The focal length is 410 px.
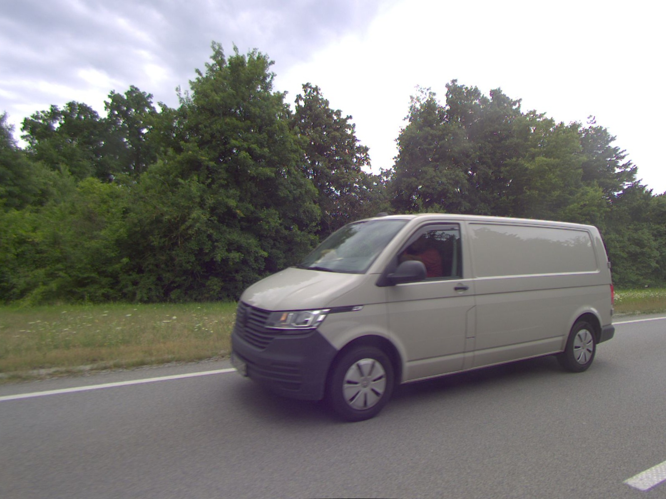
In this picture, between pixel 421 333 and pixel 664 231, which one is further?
pixel 664 231

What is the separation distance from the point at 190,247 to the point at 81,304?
4.23 m

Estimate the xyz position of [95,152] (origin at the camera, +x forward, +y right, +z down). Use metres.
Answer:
(70.14, -39.01, -15.34)

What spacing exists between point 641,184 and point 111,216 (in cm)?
3709

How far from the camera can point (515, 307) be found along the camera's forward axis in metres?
4.57

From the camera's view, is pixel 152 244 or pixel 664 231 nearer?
pixel 152 244

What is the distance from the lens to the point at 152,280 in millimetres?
16234

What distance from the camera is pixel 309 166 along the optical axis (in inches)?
869

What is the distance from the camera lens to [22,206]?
19.4 meters

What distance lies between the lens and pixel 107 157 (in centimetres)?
6284

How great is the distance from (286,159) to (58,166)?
4740 centimetres

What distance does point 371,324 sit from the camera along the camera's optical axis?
14.1 feet

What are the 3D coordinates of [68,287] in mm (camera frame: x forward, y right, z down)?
(15886, -9822, 1386)

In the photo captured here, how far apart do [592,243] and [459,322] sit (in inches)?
110

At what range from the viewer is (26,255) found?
51.7 ft

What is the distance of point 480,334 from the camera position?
14.8 ft

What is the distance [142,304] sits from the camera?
14.5 m

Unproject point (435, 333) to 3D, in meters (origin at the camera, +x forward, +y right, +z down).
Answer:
(4.06, 1.04, 0.81)

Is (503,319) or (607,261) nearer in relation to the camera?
(503,319)

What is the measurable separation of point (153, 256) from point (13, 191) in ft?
95.2

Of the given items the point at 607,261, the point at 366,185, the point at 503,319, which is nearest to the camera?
the point at 503,319

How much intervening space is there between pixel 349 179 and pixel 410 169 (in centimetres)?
1066

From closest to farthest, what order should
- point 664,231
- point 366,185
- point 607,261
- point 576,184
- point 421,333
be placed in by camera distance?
point 421,333, point 607,261, point 366,185, point 576,184, point 664,231
